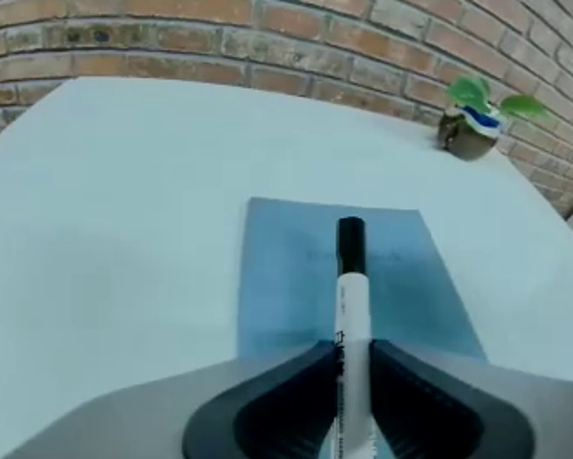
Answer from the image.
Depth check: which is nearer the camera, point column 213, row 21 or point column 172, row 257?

Point column 172, row 257.

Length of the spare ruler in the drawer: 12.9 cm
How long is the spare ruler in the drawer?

12.9 cm

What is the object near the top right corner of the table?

A small potted plant

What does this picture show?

It shows a gripper holding a black-capped white marker over a blue rectangular item on a white table, with a small plant and a brick wall behind.

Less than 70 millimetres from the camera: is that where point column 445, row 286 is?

No.

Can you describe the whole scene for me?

A gripper with dark fingers is holding a white marker with a black cap above a flat blue rectangular item on a white table. A small potted plant with green leaves stands near the far edge of the table. Behind it all is a brick wall.

